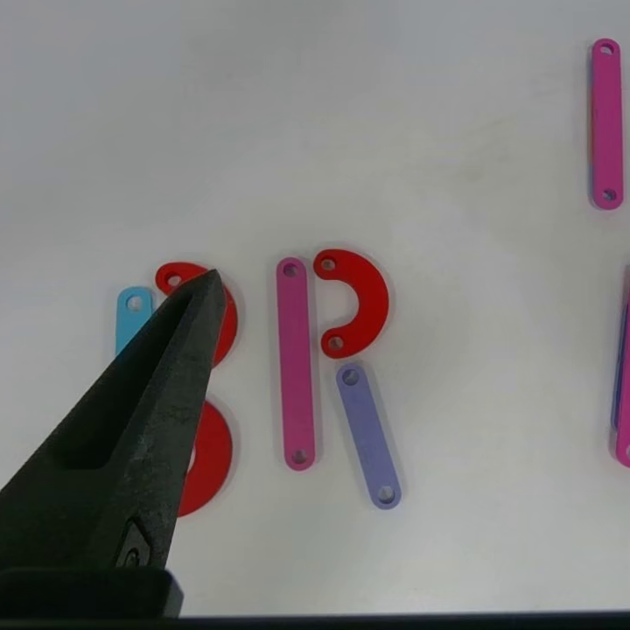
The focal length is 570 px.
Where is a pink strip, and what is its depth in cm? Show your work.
Location: (293, 307)
Edge pixels: (291, 257), (300, 470)
Size in the image = sqrt((300 - 291)^2 + (470 - 257)^2) = 213 px
Physical size ≈ 13.0 cm
Distance = focal length * physical size / size in the image = 570 * 13.0 / 213 = 34.8 cm
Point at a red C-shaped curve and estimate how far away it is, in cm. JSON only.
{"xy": [339, 265], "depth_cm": 35.9}
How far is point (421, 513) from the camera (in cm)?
33.0
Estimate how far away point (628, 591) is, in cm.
32.7
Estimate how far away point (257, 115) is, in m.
0.385
